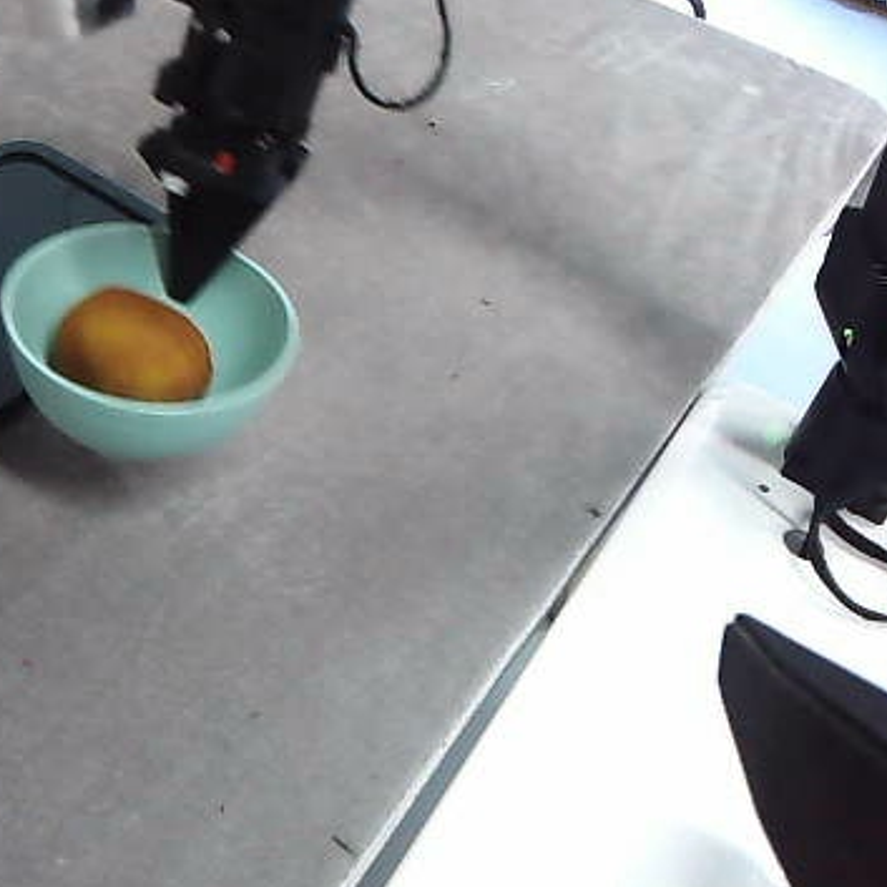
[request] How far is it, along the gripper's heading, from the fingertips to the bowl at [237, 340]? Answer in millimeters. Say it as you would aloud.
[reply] Four hundred fourteen millimetres.
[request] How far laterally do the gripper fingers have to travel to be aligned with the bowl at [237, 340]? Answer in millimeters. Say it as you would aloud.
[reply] Thirty-two millimetres left.
